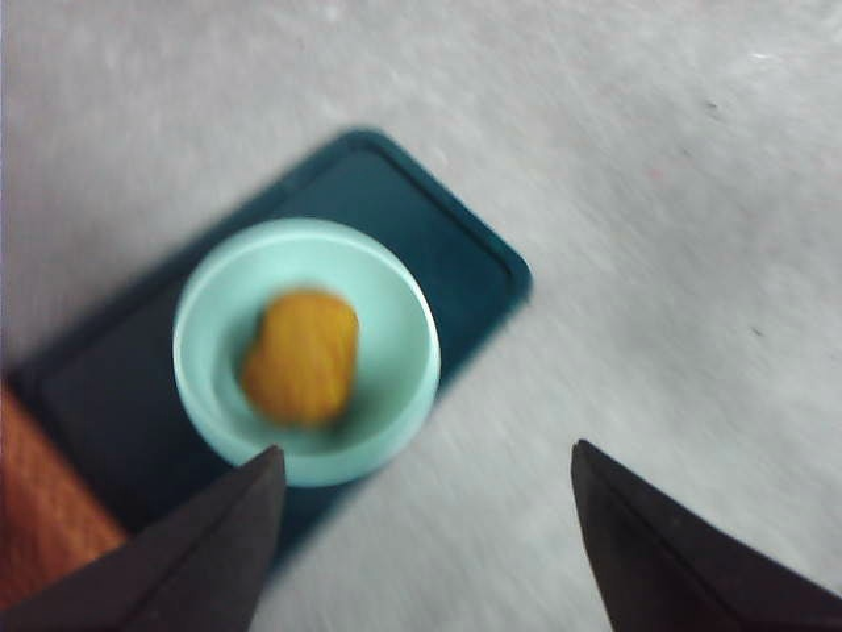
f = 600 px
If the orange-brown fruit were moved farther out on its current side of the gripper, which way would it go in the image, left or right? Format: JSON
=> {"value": "left"}
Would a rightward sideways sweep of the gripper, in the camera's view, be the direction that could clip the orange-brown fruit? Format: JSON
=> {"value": "no"}
